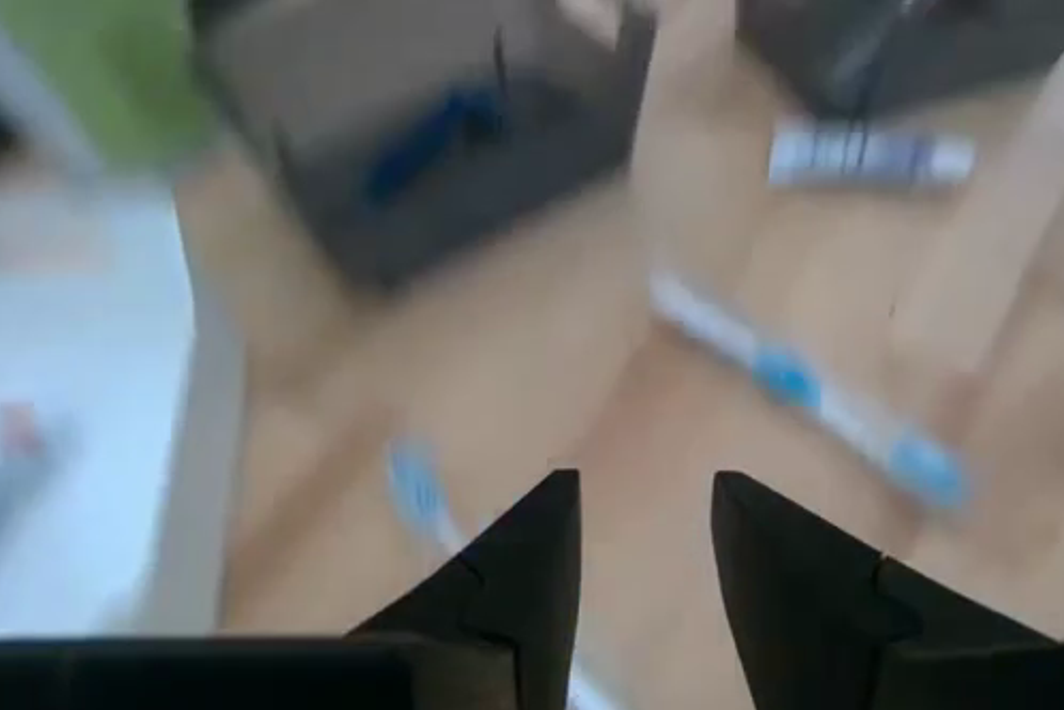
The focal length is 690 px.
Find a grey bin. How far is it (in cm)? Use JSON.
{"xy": [327, 69], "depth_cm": 36.9}
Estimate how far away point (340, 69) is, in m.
0.373
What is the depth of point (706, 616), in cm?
26.1
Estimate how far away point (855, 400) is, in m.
0.307
